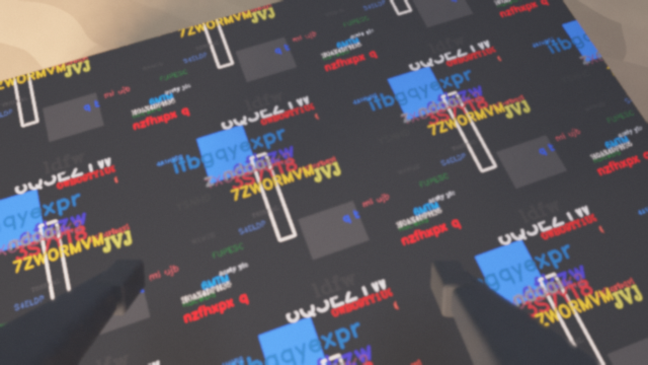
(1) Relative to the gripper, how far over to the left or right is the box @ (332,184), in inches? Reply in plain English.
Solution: Measured left/right from the fingertips, the box @ (332,184) sits 0.5 in to the right.
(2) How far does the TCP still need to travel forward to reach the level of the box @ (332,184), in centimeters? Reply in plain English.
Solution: Looking down the gripper's axis, the fingertips are behind the box @ (332,184) by 4.7 cm.
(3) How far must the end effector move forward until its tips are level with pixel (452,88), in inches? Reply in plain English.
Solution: Measured along the approach axis, the fingertips are short of pixel (452,88) by 2.8 in.
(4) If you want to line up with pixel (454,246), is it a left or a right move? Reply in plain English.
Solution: Pixel (454,246) lies to the gripper's right.
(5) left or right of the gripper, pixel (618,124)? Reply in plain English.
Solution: With respect to the fingers, pixel (618,124) is located on the right.
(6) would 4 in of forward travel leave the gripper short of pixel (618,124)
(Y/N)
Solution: N.
